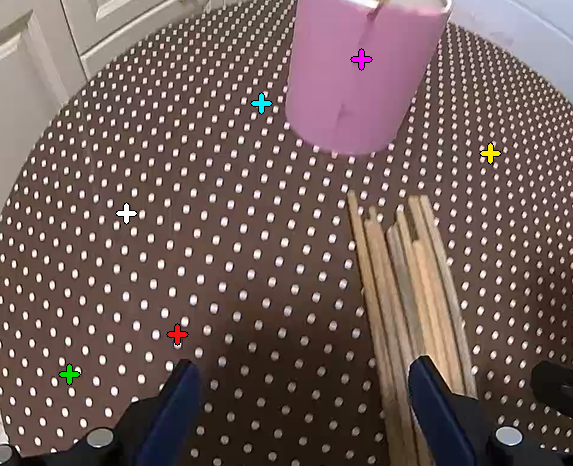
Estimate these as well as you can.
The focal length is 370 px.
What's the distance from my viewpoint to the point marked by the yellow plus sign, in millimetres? Looks like 247 mm.
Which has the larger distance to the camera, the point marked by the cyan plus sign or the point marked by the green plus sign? My answer is the point marked by the cyan plus sign.
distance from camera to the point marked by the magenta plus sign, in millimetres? I'd say 165 mm.
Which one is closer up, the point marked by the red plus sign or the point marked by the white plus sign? The point marked by the red plus sign is closer.
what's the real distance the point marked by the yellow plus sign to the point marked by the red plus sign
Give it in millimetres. Roughly 247 mm.
